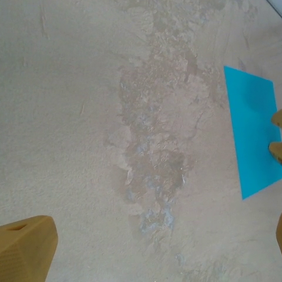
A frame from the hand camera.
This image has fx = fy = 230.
In this image, the depth of the sheet at (252, 135) is roughly 38 centimetres.
Relative to my fingers, the sheet at (252, 135) is on my right.
